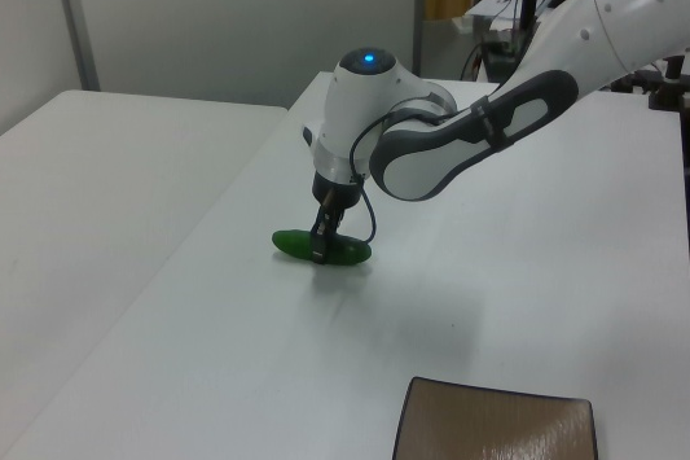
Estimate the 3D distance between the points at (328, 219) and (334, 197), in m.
0.042
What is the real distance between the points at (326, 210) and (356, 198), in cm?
4.7
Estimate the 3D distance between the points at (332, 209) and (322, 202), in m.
0.016
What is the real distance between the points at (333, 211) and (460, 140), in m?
0.270
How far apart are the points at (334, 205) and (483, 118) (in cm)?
29.3
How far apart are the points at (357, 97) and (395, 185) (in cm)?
12.7
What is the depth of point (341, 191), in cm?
113.9
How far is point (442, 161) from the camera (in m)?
0.964
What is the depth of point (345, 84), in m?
1.015
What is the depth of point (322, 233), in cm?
116.8
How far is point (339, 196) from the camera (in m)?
1.146
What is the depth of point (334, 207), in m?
1.165
